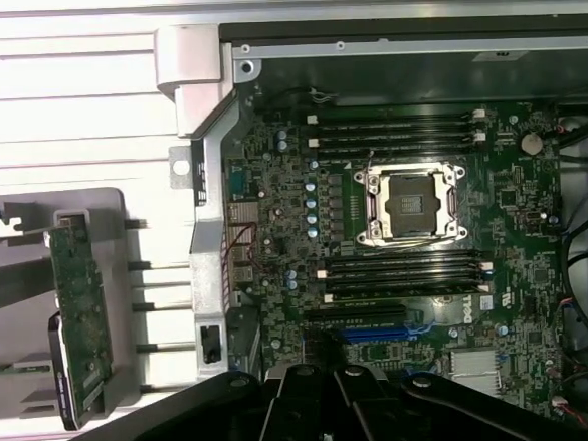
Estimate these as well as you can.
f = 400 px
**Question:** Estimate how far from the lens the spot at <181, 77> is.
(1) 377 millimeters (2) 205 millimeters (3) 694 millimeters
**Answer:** (2) 205 millimeters

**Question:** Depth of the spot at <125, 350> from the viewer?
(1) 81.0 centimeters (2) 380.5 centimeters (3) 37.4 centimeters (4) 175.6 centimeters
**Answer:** (3) 37.4 centimeters

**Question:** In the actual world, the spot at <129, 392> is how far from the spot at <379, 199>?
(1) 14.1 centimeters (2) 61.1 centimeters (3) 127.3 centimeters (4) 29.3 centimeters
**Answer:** (4) 29.3 centimeters

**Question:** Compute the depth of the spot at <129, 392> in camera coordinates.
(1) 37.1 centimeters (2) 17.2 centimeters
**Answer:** (1) 37.1 centimeters

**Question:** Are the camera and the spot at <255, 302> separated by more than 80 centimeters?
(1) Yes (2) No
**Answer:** (2) No

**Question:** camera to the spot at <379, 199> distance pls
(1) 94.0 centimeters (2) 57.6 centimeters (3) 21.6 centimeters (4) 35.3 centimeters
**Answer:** (4) 35.3 centimeters

